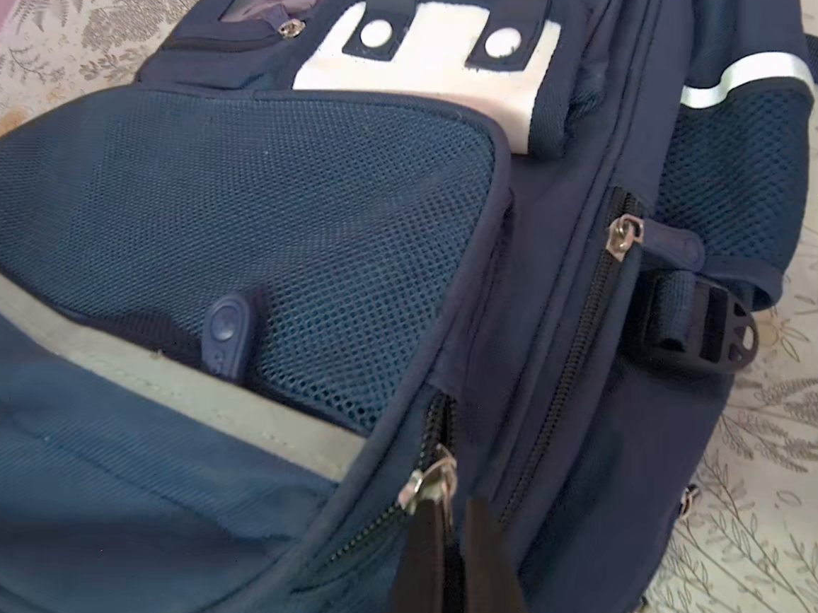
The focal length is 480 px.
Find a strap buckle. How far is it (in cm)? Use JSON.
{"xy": [689, 327], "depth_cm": 14.4}
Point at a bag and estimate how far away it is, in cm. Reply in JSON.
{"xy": [340, 280], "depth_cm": 12.6}
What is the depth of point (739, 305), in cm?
15.2
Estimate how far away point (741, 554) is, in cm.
18.7
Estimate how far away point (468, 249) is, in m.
0.120
